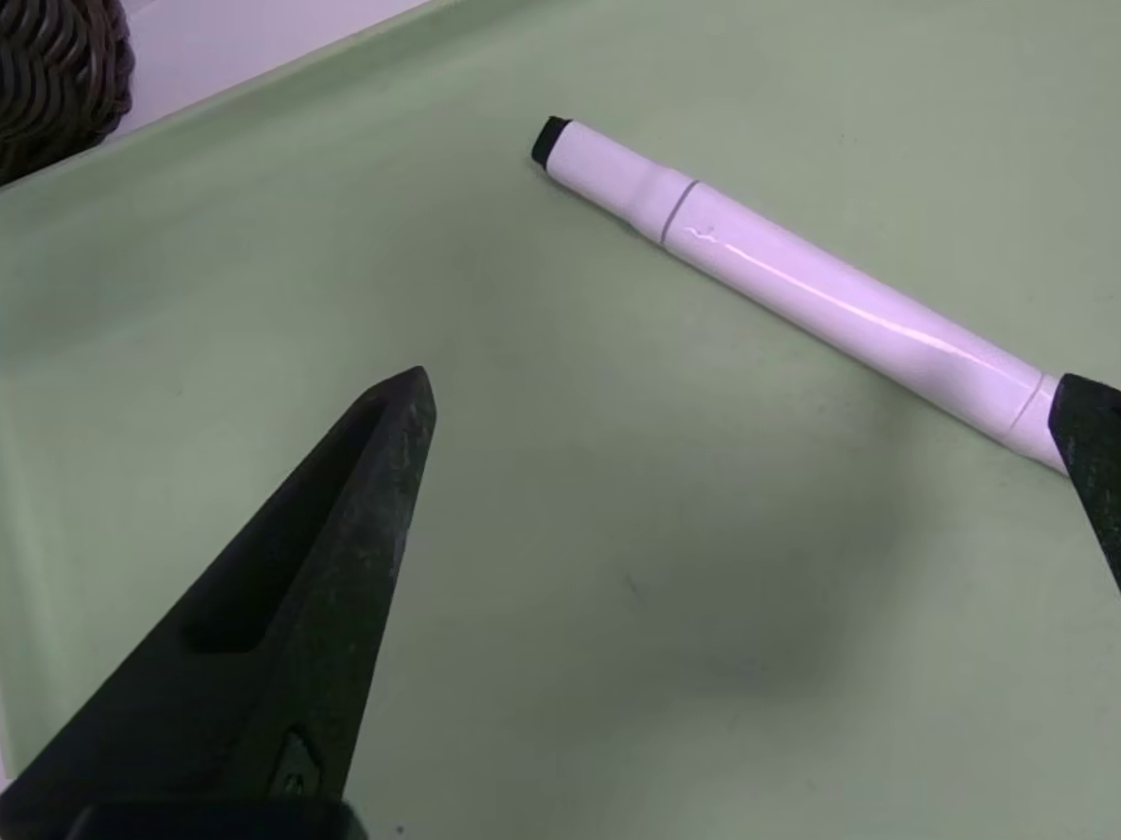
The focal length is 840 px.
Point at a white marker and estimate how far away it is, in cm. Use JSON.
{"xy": [865, 318], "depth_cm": 16.8}
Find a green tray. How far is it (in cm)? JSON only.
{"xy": [762, 648], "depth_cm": 18.0}
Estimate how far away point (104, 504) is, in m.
0.212
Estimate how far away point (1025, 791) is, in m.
0.169
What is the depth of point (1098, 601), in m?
0.169
